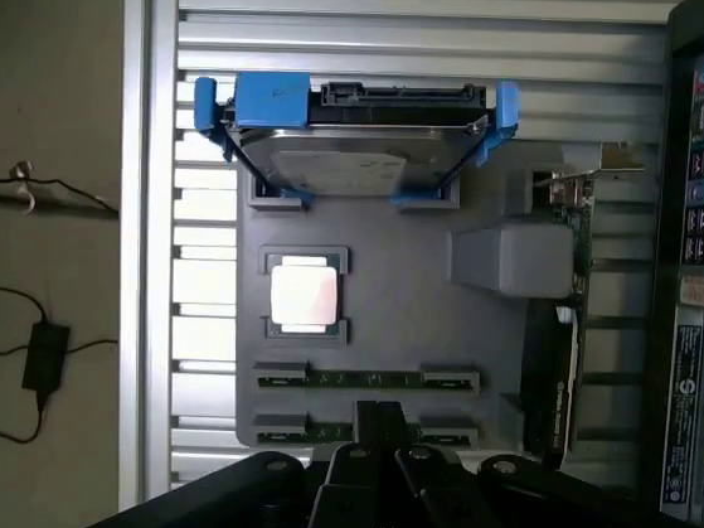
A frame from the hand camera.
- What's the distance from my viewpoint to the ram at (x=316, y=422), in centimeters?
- 33.3 centimeters.
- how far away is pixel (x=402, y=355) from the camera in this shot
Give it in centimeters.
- 33.2 centimeters.
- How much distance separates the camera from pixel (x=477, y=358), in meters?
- 0.333 meters.
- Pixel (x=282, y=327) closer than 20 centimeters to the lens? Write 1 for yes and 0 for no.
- 0
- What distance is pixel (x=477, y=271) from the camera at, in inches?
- 10.3 inches.
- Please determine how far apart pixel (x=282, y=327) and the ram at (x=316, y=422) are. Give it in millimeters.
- 71 millimeters.
